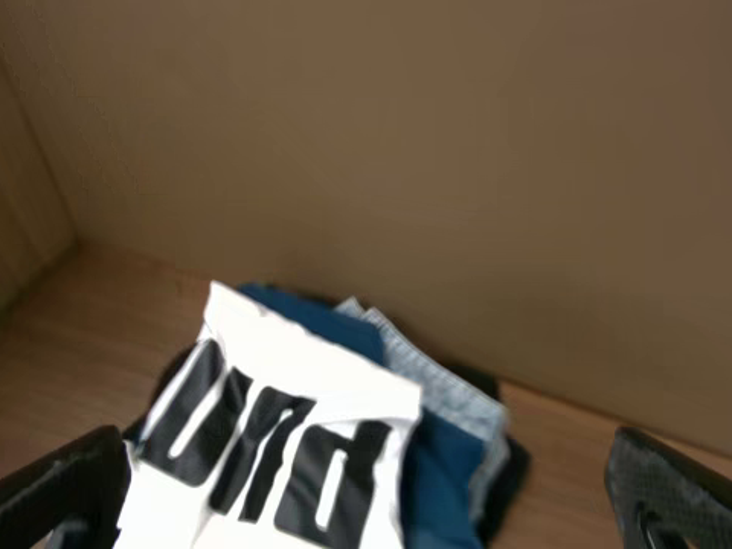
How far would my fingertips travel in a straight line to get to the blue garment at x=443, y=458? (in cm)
Approximately 26.7cm.

